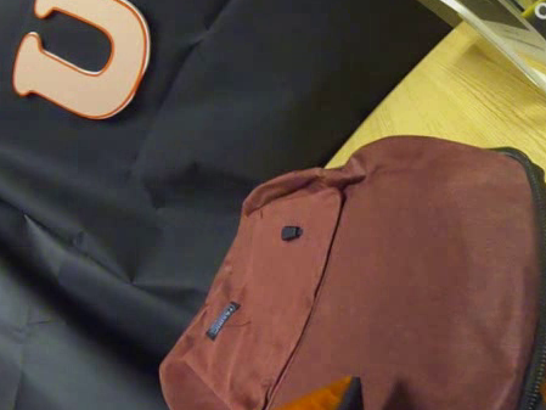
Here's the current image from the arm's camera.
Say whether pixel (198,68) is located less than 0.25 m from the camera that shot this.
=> No.
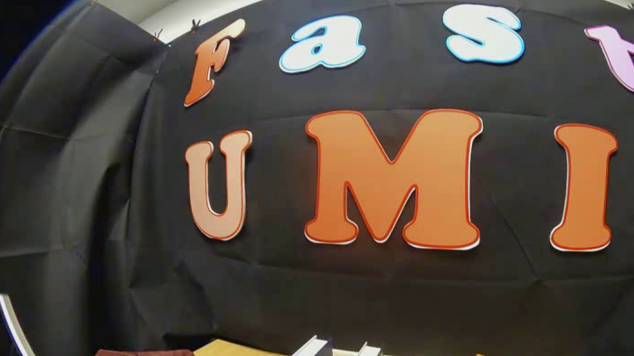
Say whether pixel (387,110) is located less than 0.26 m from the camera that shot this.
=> No.
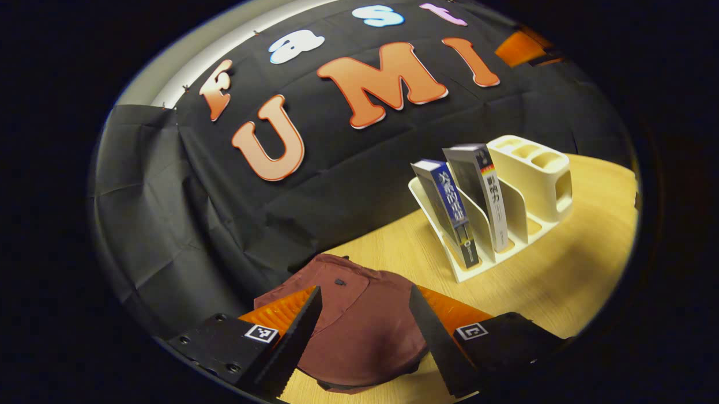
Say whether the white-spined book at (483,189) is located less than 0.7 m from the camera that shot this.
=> Yes.
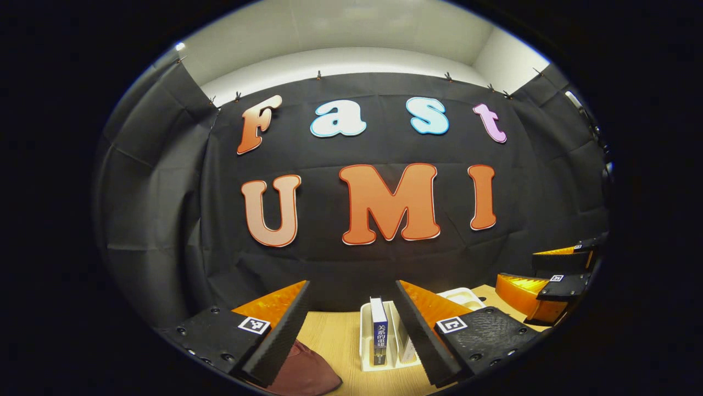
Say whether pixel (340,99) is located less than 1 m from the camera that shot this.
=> Yes.
